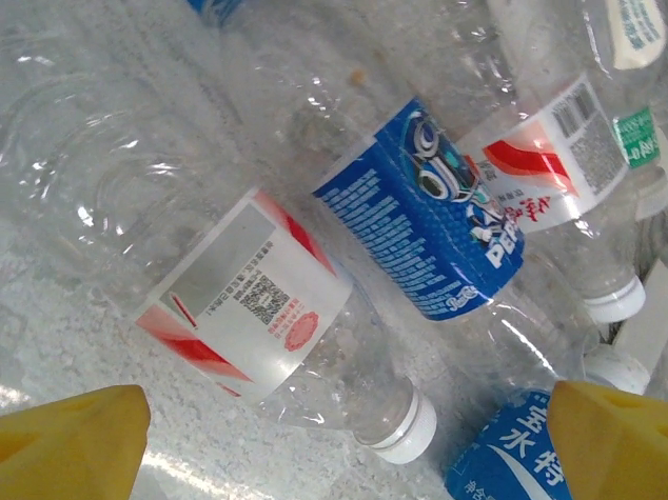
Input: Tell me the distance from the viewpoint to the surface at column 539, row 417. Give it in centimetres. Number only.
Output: 19.1
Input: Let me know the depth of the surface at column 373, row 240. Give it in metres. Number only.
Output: 0.165
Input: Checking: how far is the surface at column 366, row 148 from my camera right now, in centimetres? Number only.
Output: 14.7
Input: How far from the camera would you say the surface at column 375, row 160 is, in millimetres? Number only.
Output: 148
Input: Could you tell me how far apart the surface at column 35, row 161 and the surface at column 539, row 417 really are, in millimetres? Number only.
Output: 244
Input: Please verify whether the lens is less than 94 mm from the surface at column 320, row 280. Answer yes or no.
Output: no
